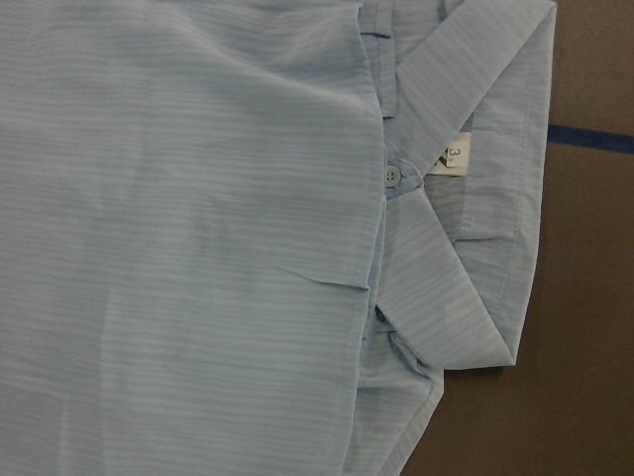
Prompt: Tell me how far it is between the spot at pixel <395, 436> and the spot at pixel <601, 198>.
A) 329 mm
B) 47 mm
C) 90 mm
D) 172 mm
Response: D)

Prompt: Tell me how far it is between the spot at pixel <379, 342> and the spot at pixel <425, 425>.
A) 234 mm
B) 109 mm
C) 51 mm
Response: C)

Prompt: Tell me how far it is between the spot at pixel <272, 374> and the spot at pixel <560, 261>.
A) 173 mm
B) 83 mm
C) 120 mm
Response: A)

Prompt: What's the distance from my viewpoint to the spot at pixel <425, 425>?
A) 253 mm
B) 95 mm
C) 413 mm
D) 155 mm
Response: A)

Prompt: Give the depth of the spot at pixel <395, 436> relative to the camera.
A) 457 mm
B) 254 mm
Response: B)

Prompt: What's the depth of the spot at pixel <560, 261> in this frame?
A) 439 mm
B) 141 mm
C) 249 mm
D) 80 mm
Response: C)

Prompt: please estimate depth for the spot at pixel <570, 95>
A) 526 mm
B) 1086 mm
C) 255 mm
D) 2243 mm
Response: C)

